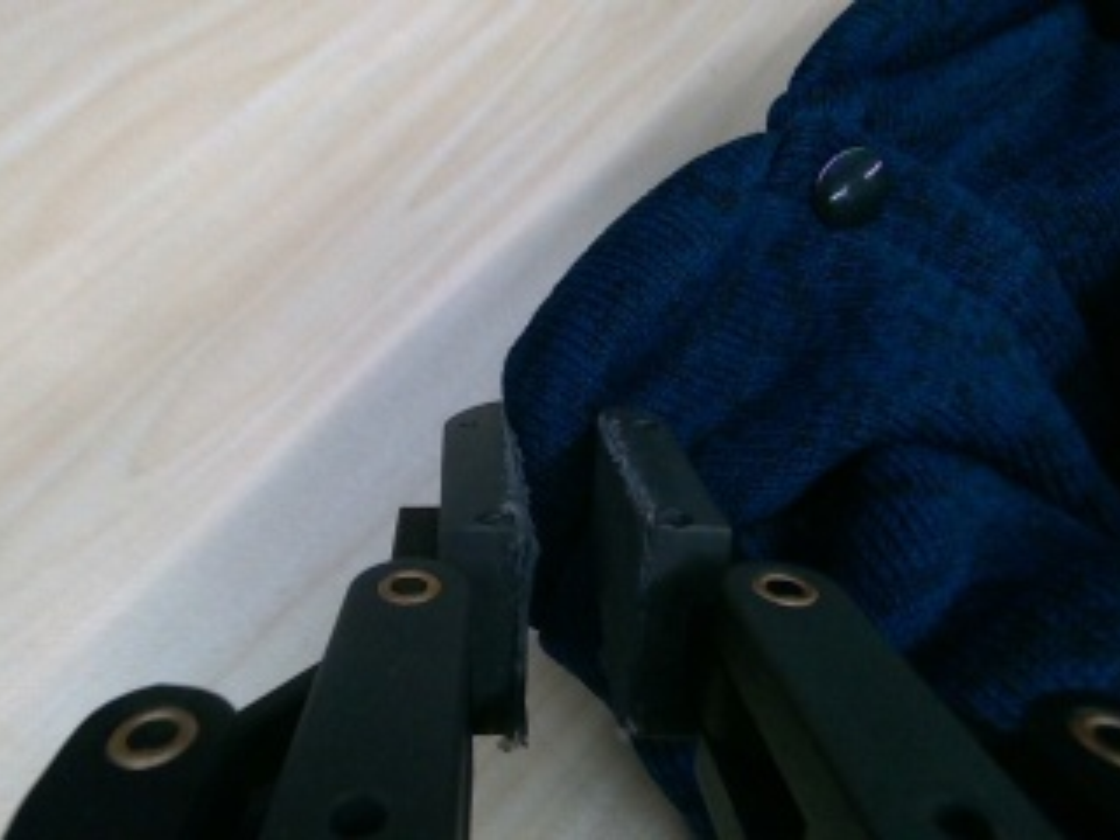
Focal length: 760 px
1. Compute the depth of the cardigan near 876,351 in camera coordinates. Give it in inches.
4.2 in.
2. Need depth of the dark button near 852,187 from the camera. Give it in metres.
0.112 m.
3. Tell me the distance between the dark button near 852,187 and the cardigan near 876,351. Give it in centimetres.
2.6 cm.
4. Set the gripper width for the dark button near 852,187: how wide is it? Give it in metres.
0.012 m.
